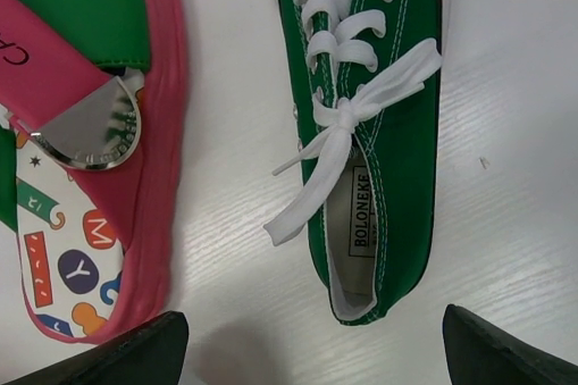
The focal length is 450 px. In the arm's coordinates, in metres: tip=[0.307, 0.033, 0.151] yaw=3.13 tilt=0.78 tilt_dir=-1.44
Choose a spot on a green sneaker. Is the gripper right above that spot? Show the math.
Green sneaker: at (363, 56)
Going straight down, the gripper lands at: (334, 291)
Error right in the image ≈ 0.014 m
Error up in the image ≈ 0.100 m
Image right, in the arm's axes = (cos(yaw), sin(yaw)) = (cos(3.13), sin(3.13)) = (-1.000, 0.012)
Image up, in the arm's axes = (-sin(yaw), cos(yaw)) = (-0.012, -1.000)
Move = error right × image right + error up × image up = 0.014 × (-1.000, 0.012) + 0.100 × (-0.012, -1.000) = (-0.015, -0.100) m
Goal = tip + move = (0.307, 0.033) + (-0.015, -0.100) = (0.292, -0.067) m
Length of the move = √((-0.015)² + (-0.100)²) = 0.101 m
Lined up (within 0.02 m)? 0.101 ≥ 0.02, so no
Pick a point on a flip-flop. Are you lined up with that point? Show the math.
Flip-flop: at (75, 58)
Going straight down, the gripper lands at: (334, 291)
Error right in the image ≈ -0.121 m
Error up in the image ≈ 0.109 m
Image right, in the arm's axes = (cos(yaw), sin(yaw)) = (cos(3.13), sin(3.13)) = (-1.000, 0.012)
Image up, in the arm's axes = (-sin(yaw), cos(yaw)) = (-0.012, -1.000)
Move = error right × image right + error up × image up = -0.121 × (-1.000, 0.012) + 0.109 × (-0.012, -1.000) = (0.120, -0.110) m
Goal = tip + move = (0.307, 0.033) + (0.120, -0.110) = (0.427, -0.077) m
Length of the move = √(0.120² + (-0.110)²) = 0.163 m
Lined up (within 0.02 m)? 0.163 ≥ 0.02, so no
